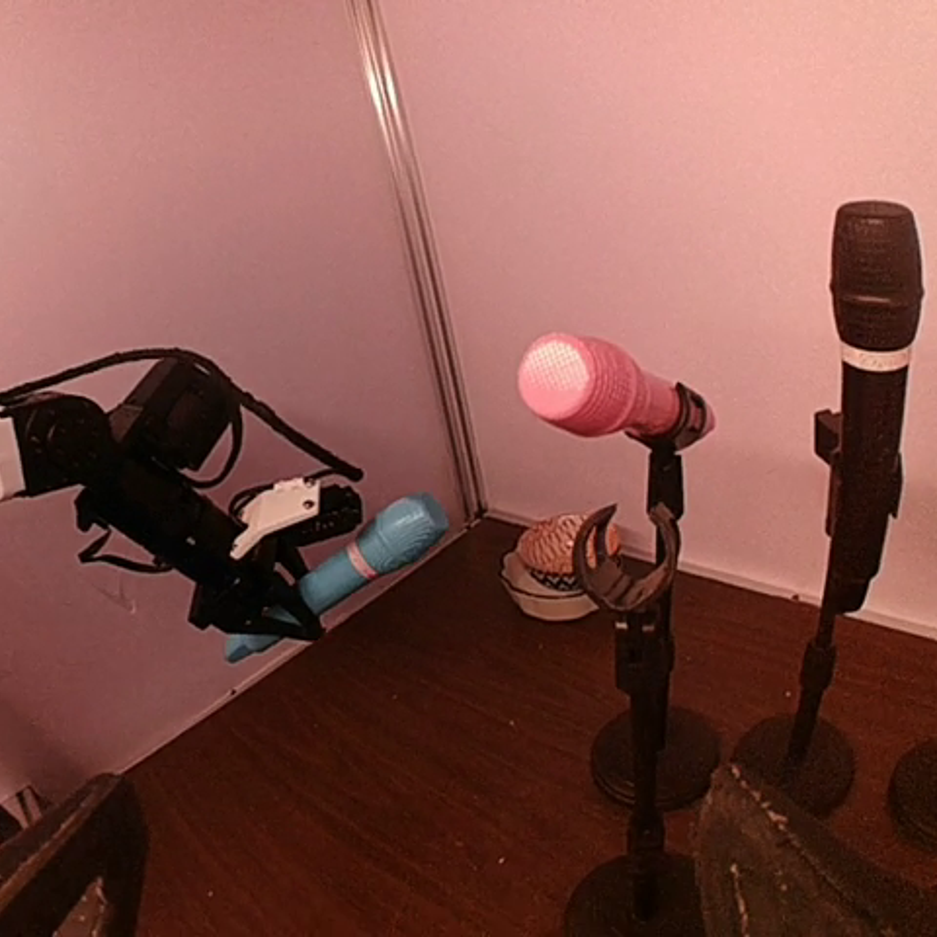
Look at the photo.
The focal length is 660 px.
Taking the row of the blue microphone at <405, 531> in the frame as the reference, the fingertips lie below it.
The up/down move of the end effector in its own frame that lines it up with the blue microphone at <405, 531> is 14.4 centimetres down.
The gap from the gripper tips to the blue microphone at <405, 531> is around 37.4 centimetres.
